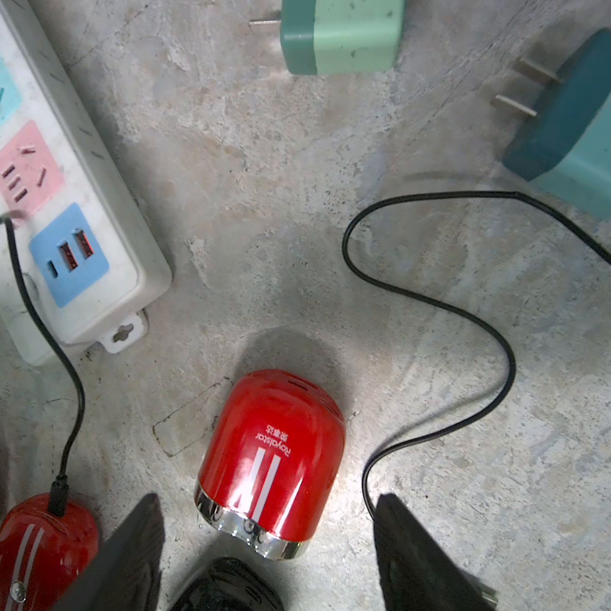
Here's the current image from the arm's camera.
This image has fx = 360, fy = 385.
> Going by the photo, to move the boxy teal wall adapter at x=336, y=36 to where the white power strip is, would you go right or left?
Left.
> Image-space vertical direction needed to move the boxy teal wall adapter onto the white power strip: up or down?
Down.
